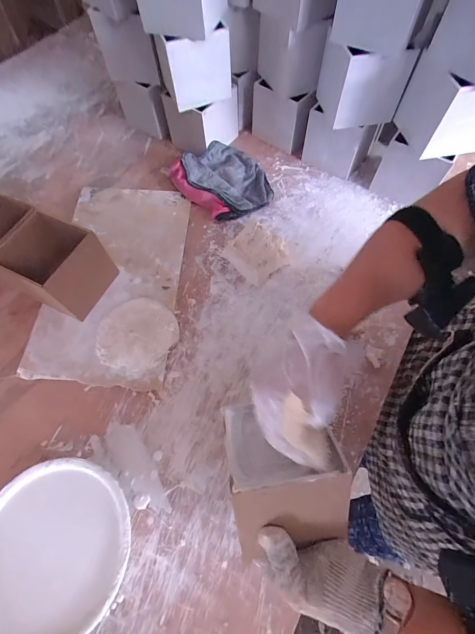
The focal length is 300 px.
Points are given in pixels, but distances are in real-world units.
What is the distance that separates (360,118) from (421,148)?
122 mm

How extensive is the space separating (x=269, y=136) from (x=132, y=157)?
33.4 centimetres

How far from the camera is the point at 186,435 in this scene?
1.404ft

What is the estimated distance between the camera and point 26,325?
1.672 ft

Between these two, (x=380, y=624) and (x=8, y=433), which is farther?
(x=8, y=433)

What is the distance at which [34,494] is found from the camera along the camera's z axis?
350 millimetres

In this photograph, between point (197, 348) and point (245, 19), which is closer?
point (197, 348)

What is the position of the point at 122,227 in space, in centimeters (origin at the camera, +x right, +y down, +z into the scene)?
(-22.2, -17.2, 58.6)

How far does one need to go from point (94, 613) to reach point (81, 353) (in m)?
0.315

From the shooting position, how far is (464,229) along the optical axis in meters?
0.261

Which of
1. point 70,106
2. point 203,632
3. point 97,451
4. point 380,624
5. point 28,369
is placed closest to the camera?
point 380,624

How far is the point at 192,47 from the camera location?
520 millimetres

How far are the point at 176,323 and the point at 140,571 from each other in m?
0.318

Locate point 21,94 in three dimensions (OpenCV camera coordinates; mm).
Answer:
(-567, -585, 795)

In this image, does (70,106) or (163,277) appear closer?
(163,277)

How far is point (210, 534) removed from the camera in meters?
0.375

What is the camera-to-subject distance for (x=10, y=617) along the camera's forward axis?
0.301 meters

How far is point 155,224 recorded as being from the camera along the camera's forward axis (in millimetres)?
589

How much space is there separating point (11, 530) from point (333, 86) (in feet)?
2.689

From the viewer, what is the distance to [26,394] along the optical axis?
0.458 metres

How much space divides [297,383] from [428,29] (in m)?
0.610

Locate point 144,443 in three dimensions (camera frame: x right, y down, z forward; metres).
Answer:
(-0.130, 0.176, 0.423)

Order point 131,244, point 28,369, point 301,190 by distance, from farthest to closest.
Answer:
point 301,190
point 131,244
point 28,369
